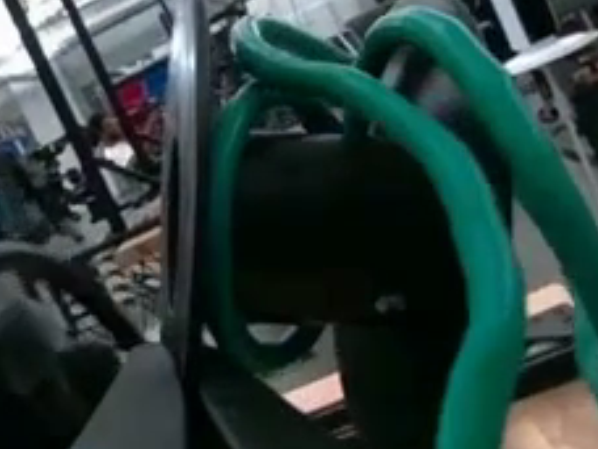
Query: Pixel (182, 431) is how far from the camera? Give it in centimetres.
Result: 7.5 cm, roughly.
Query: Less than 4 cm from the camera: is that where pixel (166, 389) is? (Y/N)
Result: N
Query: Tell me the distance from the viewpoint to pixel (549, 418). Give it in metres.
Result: It's 0.621 m away.
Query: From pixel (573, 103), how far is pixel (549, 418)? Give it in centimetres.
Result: Best guess: 356.6 cm.
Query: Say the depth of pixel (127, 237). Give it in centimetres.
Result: 225.6 cm or so.
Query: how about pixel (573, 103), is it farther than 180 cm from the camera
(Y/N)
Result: Y
